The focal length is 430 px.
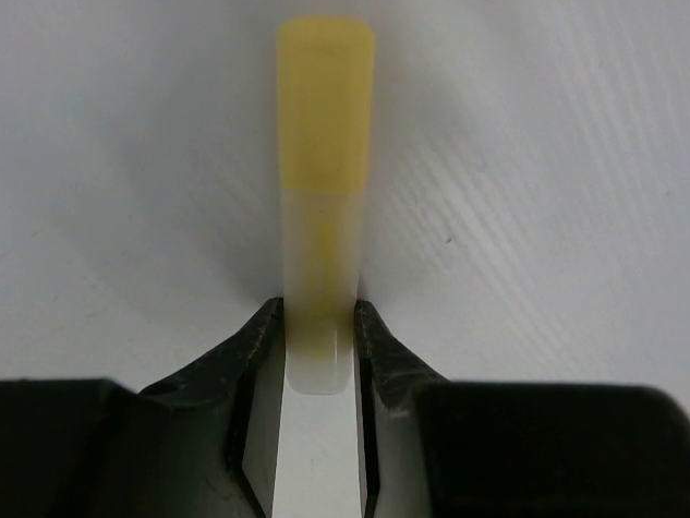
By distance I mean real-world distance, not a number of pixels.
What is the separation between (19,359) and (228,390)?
0.142m

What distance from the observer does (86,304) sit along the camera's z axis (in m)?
0.151

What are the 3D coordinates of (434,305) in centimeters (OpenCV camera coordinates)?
(3.1, 1.6, 15.0)

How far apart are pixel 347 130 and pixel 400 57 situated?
2.8 cm

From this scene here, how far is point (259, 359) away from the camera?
0.094 meters

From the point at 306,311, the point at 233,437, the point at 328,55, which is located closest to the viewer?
the point at 233,437

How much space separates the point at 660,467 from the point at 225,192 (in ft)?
0.402

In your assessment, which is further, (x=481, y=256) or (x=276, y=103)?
(x=481, y=256)

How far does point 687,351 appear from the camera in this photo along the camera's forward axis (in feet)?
0.523

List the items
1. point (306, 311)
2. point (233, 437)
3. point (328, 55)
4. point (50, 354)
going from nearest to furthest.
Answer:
point (233, 437) → point (328, 55) → point (306, 311) → point (50, 354)

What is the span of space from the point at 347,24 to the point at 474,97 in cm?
4.0

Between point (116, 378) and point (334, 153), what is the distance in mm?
129

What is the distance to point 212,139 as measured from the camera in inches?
4.90

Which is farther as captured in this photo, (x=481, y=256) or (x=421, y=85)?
(x=481, y=256)

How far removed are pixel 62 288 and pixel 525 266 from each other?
0.160 m

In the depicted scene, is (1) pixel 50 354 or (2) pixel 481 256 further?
(1) pixel 50 354

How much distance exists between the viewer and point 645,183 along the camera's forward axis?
0.131 metres

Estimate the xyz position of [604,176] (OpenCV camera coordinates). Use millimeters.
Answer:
(78, -25, 129)

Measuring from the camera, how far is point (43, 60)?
0.115 metres

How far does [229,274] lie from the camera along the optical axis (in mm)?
145

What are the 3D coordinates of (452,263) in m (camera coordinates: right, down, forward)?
(0.036, 0.001, 0.142)

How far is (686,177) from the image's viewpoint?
129mm

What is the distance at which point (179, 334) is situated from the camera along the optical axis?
157 millimetres
